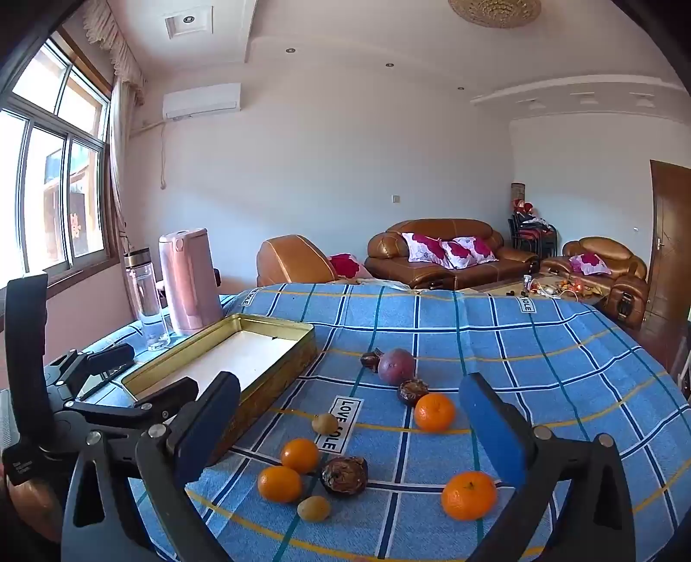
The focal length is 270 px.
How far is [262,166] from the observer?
229.3cm

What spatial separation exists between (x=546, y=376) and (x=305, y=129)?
2.848 m

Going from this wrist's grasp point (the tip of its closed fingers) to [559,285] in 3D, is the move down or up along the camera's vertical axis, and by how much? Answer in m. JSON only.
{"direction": "up", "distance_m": 0.133}

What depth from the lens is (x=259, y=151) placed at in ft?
7.305

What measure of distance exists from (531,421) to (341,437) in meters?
0.231

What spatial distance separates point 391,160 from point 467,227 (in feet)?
4.214

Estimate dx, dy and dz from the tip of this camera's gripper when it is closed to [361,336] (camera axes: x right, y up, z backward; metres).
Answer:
(0.022, -0.036, -0.358)

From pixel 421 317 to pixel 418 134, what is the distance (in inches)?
126.19

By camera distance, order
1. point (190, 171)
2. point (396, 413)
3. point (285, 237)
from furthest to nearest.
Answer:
1. point (190, 171)
2. point (285, 237)
3. point (396, 413)

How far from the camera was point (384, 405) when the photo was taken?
315 mm

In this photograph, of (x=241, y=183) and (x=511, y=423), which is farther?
(x=241, y=183)

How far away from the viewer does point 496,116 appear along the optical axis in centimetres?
318.5

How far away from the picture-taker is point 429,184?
304.4cm

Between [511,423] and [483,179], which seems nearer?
[511,423]

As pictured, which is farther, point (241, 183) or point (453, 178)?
point (453, 178)

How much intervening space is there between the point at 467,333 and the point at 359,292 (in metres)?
0.239

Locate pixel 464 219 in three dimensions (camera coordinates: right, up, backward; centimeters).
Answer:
(151.1, 102.1, -314.3)

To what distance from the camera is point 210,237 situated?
229.8 cm

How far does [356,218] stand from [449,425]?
276.0 cm

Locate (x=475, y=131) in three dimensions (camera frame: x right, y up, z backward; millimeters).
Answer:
(1918, 2524, -3106)

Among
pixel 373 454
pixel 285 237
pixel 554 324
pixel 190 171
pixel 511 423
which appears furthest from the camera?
pixel 190 171

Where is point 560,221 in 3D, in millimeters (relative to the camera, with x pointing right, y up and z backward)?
(3236, 1158, -2977)

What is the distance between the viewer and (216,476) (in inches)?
7.99

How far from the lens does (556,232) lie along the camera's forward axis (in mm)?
3078

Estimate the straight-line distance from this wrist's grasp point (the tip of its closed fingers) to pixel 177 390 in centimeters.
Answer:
11.6

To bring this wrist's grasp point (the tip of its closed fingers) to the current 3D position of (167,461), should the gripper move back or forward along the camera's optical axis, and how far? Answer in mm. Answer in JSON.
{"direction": "back", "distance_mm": 78}

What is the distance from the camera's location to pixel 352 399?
1.081 feet
